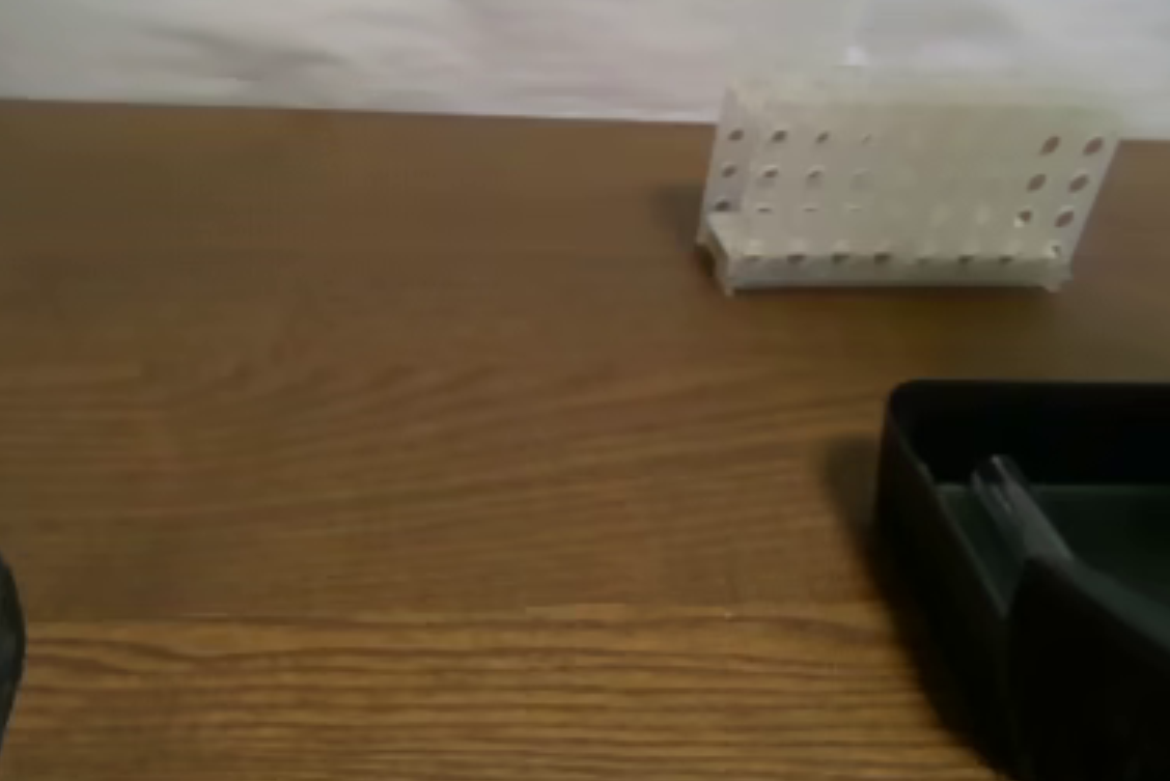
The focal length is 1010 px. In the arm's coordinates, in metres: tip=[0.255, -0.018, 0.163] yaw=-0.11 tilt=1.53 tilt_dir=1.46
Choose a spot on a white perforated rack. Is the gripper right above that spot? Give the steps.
White perforated rack: pixel (897, 175)
Going straight down, the gripper lands: below the picture
Error right in the picture ≈ 0.176 m
Error up in the picture ≈ 0.356 m
Picture right, in the arm's axes = (cos(yaw), sin(yaw)) = (cos(-0.11), sin(-0.11)) = (0.994, -0.110)
Picture up, in the arm's axes = (-sin(yaw), cos(yaw)) = (0.110, 0.994)
Move = error right × picture right + error up × picture up = 0.176 × (0.994, -0.110) + 0.356 × (0.110, 0.994) = (0.214, 0.335) m
New position = tip + move = (0.255, -0.018) + (0.214, 0.335) = (0.469, 0.317) m
Length of the move = √(0.214² + 0.335²) = 0.398 m
Lined up (within 0.02 m)? 0.398 ≥ 0.02, so no
